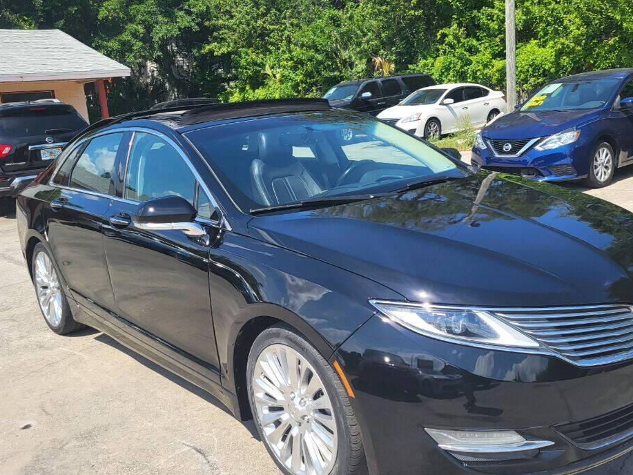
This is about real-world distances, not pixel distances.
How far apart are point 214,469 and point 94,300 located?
172cm

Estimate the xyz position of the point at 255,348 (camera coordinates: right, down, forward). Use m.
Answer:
(-0.27, 0.49, 3.08)

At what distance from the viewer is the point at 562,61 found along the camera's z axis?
61.7 feet

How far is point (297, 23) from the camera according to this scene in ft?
104

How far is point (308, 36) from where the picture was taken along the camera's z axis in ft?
94.3

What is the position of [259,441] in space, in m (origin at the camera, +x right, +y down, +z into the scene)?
(-0.28, 1.03, 3.54)

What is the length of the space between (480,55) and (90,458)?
21.1 m

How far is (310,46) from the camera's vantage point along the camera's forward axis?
28691 millimetres

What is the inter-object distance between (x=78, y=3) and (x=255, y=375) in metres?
37.6

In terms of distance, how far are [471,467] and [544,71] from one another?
19.1 m

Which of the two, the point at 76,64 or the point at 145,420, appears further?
the point at 76,64

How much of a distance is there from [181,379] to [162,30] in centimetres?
3205

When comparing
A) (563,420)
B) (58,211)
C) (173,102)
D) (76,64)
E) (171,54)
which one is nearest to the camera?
(563,420)

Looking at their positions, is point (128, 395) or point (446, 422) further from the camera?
point (128, 395)

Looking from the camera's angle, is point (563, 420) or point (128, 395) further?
point (128, 395)

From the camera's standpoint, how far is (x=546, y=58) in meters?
19.5

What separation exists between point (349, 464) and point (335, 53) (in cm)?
2669

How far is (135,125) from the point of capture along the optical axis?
427cm

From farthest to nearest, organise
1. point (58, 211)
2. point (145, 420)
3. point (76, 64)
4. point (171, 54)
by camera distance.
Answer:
point (171, 54) > point (76, 64) > point (58, 211) > point (145, 420)

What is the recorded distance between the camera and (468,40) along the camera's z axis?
905 inches

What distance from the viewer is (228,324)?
3202mm

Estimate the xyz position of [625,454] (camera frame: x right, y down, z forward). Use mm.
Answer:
(1188, 836, 2650)

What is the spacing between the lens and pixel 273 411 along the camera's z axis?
10.2 ft
